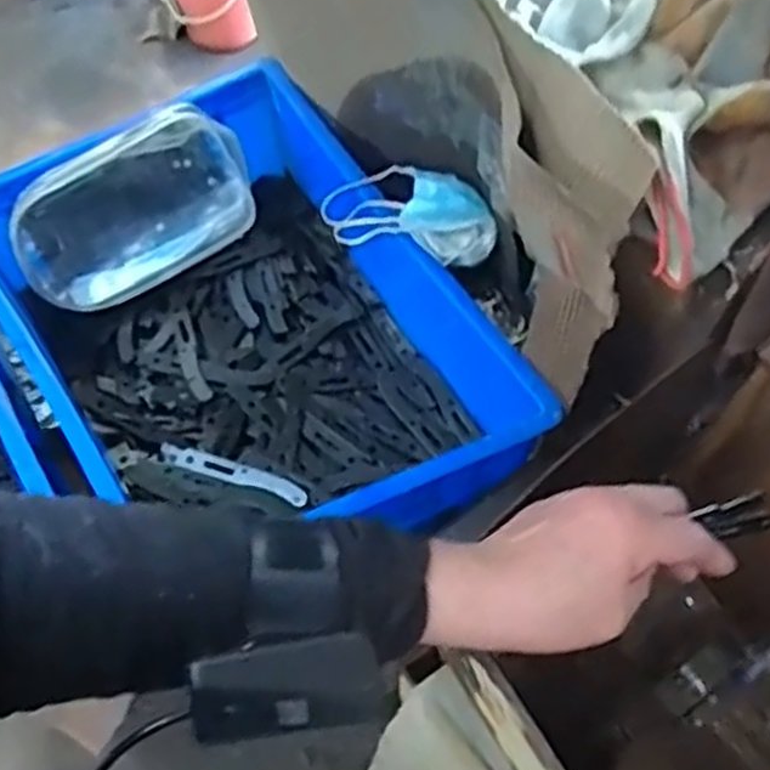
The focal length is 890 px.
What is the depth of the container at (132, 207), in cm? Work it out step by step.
Opposite edges: (22, 273), (243, 152)
True size: about 21.2 cm
Size in pixels = sqrt((243 - 22)^2 + (273 - 152)^2) = 252 px
Depth = focal length * true size / size in pixels = 890 * 21.2 / 252 = 74.9 cm
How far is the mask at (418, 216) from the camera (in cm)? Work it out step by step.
Opposite edges: (324, 199), (498, 235)
True size: about 13.4 cm
Size in pixels = sqrt((498 - 324)^2 + (235 - 199)^2) = 178 px
Depth = focal length * true size / size in pixels = 890 * 13.4 / 178 = 67.0 cm
